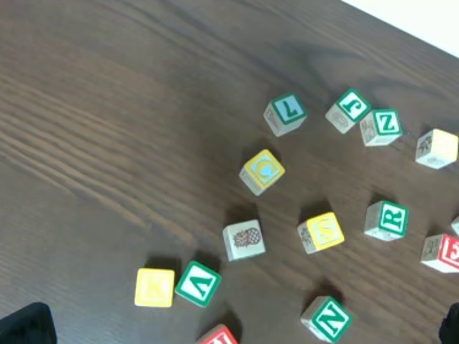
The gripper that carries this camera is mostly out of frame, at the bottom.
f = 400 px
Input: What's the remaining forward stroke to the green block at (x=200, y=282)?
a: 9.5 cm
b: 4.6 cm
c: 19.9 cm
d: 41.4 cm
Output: c
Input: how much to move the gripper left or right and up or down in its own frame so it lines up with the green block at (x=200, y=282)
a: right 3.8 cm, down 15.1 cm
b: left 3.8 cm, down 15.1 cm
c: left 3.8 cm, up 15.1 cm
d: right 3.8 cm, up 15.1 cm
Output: b
